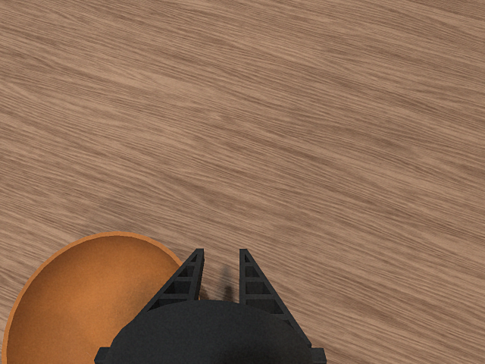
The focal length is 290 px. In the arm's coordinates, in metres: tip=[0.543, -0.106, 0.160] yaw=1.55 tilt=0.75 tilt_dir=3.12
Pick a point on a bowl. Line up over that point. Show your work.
Bowl: at (85, 298)
Where the gripper would land, going straight down: (226, 260)
Error right in the image ≈ -0.105 m
Error up in the image ≈ -0.028 m
Image right, in the arm's axes = (cos(yaw), sin(yaw)) = (cos(1.55), sin(1.55)) = (0.021, 1.000)
Image up, in the arm's axes = (-sin(yaw), cos(yaw)) = (-1.000, 0.021)
Move = error right × image right + error up × image up = -0.105 × (0.021, 1.000) + (-0.028) × (-1.000, 0.021) = (0.026, -0.106) m
Target = tip + move = (0.543, -0.106) + (0.026, -0.106) = (0.569, -0.212) m
Length of the move = √(0.026² + (-0.106)²) = 0.109 m
Lined up already (within 0.02 m)? 0.109 ≥ 0.02, so no
